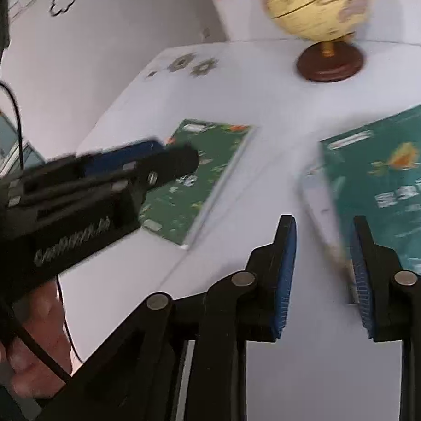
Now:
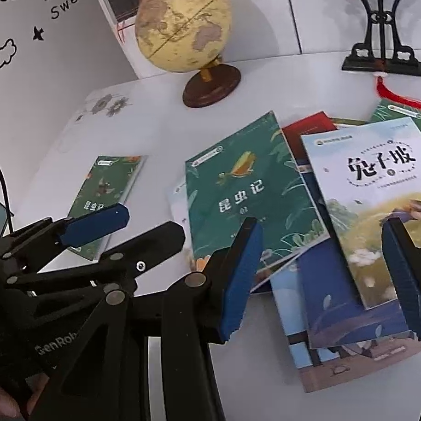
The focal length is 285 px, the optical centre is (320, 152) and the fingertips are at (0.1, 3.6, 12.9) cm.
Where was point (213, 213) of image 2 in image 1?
[369, 207]
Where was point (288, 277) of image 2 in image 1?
out of view
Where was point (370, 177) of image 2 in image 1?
out of view
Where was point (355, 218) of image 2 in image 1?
out of view
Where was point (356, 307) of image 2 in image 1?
out of view
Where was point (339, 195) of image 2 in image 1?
out of view
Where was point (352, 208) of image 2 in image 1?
out of view
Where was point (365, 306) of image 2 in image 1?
out of view
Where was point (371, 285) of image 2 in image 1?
out of view
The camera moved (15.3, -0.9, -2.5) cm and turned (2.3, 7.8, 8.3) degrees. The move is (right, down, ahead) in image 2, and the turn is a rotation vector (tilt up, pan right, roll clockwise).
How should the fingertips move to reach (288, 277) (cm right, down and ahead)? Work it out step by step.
Match in image 1: out of view, so can't triangulate
Estimated depth ≈ 26.1 cm
Right of the camera ≈ -3.1 cm
Down from the camera ≈ 12.4 cm
Offset = (right, down, depth) − fingertips = (-3.1, 12.4, 26.1) − (0.1, 3.6, 12.9) = (-3.2, 8.8, 13.2) cm
Between the fingers? no
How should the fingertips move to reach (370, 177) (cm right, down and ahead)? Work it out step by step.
Match in image 1: out of view, so can't triangulate
Estimated depth ≈ 31.9 cm
Right of the camera = (x − centre x) × depth / focal length = (370 − 320) × 31.9 / 285 = 5.6 cm
Down from the camera = (y − centre y) × depth / focal length = (177 − 152) × 31.9 / 285 = 2.8 cm
Offset = (right, down, depth) − fingertips = (5.6, 2.8, 31.9) − (0.1, 3.6, 12.9) = (5.5, -0.8, 19.0) cm
Between the fingers? no
